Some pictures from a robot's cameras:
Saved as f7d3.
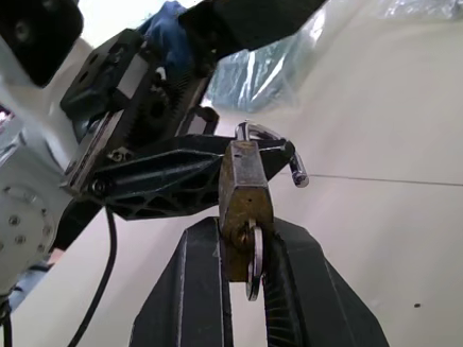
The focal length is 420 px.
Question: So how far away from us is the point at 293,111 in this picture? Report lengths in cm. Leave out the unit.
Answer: 50.1

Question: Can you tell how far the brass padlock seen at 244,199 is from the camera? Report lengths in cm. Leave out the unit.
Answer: 8.3

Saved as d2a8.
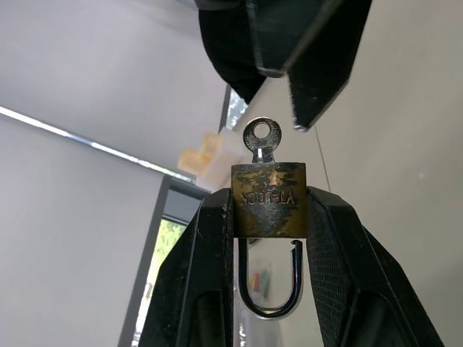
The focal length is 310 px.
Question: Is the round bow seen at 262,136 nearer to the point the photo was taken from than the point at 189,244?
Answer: no

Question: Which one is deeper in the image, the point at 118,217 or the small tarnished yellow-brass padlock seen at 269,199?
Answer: point at 118,217

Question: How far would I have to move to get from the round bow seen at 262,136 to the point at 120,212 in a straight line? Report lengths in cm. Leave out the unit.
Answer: 80.7

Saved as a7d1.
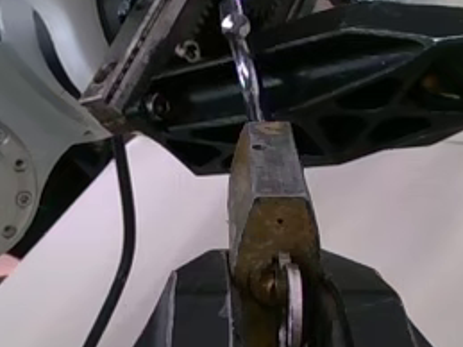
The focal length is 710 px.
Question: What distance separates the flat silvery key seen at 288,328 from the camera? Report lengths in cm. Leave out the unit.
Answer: 8.2

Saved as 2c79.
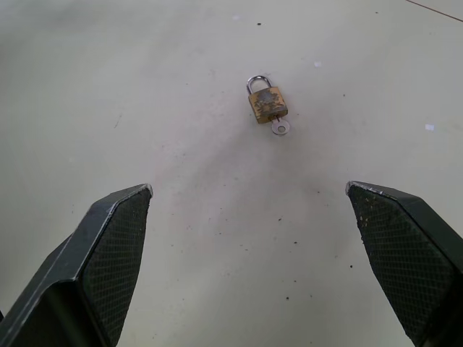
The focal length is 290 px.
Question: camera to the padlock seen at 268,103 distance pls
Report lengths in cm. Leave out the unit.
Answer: 20.1

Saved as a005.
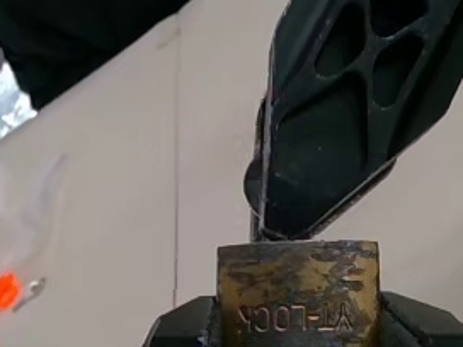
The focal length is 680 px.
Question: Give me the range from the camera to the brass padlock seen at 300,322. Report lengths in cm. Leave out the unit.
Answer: 9.3

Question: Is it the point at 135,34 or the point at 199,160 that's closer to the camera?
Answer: point at 199,160

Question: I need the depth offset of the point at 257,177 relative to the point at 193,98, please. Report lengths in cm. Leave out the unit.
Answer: -43.3

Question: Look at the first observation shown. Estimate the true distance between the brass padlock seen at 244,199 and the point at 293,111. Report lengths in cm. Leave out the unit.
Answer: 43.0

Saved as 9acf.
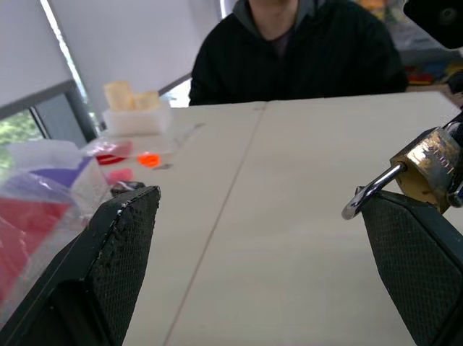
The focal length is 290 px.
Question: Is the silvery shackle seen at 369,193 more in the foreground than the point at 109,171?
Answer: yes

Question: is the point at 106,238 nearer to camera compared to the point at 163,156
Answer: yes

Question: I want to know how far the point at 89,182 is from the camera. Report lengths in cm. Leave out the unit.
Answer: 37.7

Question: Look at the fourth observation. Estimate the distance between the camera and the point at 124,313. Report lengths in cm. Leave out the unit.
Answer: 7.2

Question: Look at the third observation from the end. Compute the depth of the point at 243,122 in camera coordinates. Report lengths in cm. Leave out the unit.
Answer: 20.7

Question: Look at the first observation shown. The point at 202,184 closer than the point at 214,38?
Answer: yes

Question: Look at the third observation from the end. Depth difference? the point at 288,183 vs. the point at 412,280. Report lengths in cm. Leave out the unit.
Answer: 11.2

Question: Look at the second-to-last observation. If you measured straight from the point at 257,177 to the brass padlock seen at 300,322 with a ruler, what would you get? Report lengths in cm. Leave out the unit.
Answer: 2.6

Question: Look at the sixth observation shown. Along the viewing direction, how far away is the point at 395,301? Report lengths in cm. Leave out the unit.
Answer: 7.8

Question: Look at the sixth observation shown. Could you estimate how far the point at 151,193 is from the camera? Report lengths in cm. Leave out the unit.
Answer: 9.5

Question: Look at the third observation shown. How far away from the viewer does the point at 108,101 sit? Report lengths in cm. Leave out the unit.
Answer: 13.0

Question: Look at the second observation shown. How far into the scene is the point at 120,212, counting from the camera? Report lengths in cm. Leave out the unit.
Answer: 84.5

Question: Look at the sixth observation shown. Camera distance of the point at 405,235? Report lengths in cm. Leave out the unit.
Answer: 7.4

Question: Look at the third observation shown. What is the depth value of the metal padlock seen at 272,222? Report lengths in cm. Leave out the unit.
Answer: 8.6

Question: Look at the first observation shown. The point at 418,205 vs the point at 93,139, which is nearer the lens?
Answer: point at 93,139

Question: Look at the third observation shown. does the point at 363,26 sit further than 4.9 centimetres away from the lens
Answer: yes

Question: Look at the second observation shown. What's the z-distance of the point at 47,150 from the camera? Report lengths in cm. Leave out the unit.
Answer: 85.7

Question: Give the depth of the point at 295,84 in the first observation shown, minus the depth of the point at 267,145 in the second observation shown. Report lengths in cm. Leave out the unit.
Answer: 42.7

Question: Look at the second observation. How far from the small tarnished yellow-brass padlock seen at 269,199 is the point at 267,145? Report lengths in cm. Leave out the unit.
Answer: 2.3

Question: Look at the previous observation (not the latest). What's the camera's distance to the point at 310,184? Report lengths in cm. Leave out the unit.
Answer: 10.5

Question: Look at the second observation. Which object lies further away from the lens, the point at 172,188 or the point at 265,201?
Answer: point at 172,188

